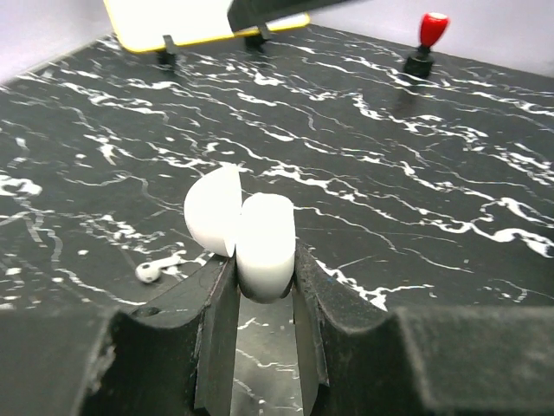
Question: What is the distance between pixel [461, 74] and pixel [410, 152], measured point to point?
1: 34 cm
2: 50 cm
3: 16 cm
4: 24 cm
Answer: 4: 24 cm

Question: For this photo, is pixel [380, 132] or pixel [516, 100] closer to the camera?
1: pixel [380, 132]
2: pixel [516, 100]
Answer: 1: pixel [380, 132]

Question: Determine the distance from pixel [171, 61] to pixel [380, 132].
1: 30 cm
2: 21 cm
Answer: 1: 30 cm

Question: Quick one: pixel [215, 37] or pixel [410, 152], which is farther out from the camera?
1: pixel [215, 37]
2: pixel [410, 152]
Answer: 1: pixel [215, 37]

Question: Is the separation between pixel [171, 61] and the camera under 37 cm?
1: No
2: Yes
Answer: 1: No

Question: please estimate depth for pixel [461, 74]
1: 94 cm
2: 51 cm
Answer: 2: 51 cm

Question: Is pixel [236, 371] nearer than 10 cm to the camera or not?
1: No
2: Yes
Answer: 1: No

